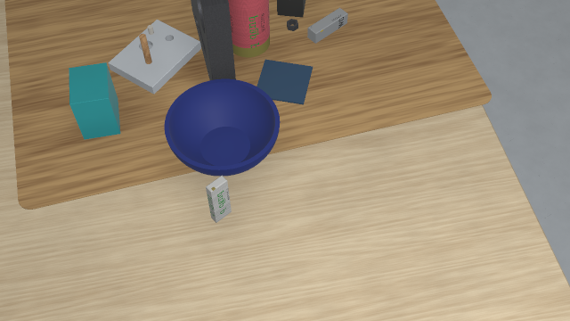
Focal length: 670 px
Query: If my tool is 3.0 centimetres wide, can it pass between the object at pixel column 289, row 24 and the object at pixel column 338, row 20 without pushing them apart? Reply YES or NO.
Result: NO
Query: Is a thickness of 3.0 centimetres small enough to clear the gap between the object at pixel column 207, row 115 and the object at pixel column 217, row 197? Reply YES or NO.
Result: NO
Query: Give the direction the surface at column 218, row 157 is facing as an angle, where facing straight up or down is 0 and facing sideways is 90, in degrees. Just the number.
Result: 0
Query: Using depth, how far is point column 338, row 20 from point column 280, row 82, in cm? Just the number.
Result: 10.9
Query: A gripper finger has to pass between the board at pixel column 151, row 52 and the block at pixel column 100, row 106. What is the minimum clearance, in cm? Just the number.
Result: 2.7
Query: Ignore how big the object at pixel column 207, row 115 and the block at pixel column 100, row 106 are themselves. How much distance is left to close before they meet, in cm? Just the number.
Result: 5.6
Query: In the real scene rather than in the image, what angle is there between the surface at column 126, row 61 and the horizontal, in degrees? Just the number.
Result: 0
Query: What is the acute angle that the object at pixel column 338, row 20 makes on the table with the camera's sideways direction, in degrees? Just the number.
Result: 41
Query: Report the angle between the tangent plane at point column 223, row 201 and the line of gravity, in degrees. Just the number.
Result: 0
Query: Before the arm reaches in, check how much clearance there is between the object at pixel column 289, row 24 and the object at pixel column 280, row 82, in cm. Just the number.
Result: 5.2
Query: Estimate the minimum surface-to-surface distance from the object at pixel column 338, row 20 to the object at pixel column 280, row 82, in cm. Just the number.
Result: 3.7
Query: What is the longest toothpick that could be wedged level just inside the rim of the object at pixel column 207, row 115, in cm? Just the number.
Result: 10.4
